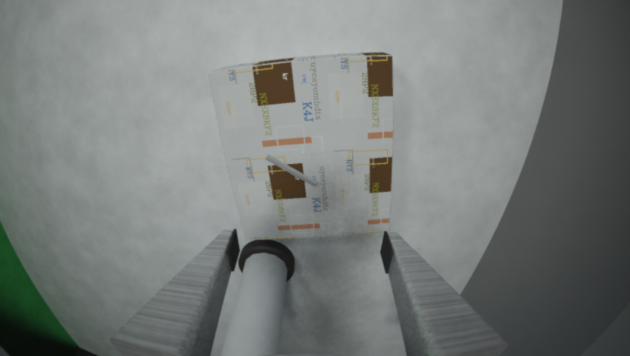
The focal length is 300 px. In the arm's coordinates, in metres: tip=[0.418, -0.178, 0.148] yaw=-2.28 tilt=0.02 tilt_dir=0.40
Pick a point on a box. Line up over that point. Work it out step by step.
Box: at (311, 137)
Going straight down, the gripper lands at: (314, 123)
Offset right in the image ≈ -0.003 m
Offset up in the image ≈ -0.015 m
Image right, in the arm's axes = (cos(yaw), sin(yaw)) = (cos(-2.28), sin(-2.28)) = (-0.651, -0.759)
Image up, in the arm's axes = (-sin(yaw), cos(yaw)) = (0.759, -0.651)
Move = offset right × image right + offset up × image up = -0.003 × (-0.651, -0.759) + (-0.015) × (0.759, -0.651) = (-0.009, 0.012) m
Target = tip + move = (0.418, -0.178) + (-0.009, 0.012) = (0.409, -0.166) m
Length of the move = √((-0.009)² + 0.012²) = 0.015 m
Lined up before moving (within 0.02 m)? 0.015 < 0.02, so yes
